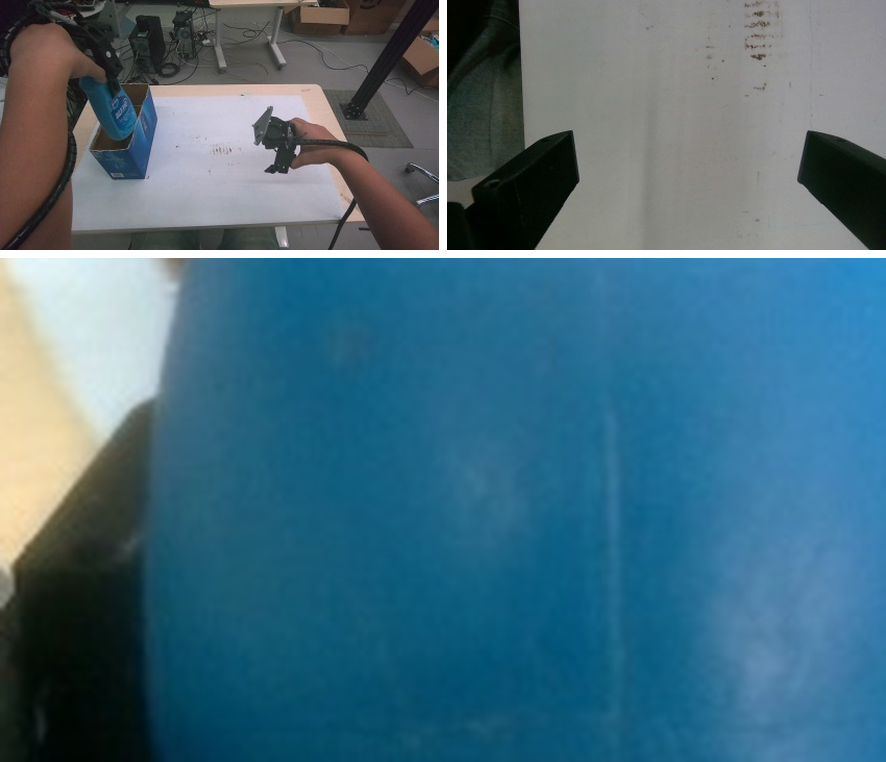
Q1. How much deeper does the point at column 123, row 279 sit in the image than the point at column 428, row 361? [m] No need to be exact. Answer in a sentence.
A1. Along the depth axis, the point at column 123, row 279 lies beyond the point at column 428, row 361 by 0.36 m.

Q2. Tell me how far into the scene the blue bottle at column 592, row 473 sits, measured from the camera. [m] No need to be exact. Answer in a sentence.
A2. The camera sees the blue bottle at column 592, row 473 at a depth of 0.06 m.

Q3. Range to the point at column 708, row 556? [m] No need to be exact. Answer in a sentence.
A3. In camera coordinates, the point at column 708, row 556 has a depth of 0.06 m.

